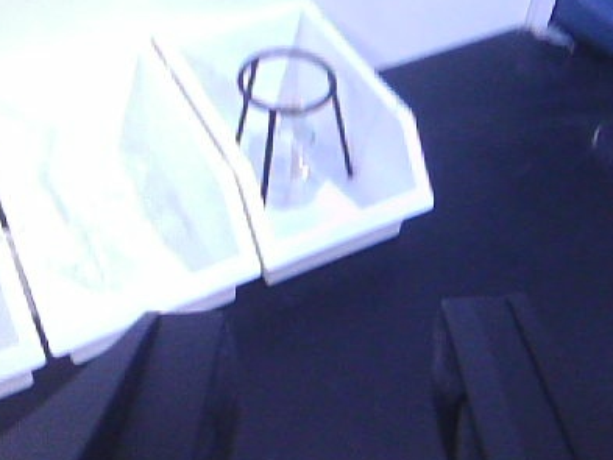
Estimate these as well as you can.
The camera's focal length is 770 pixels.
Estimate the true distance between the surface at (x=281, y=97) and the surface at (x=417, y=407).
Around 0.274 meters

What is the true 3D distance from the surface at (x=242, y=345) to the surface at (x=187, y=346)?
Around 0.500 meters

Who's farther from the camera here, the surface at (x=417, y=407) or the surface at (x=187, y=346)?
The surface at (x=417, y=407)

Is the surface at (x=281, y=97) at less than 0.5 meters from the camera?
No

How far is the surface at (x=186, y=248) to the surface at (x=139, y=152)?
Around 0.113 meters

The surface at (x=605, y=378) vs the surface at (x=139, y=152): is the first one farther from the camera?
No

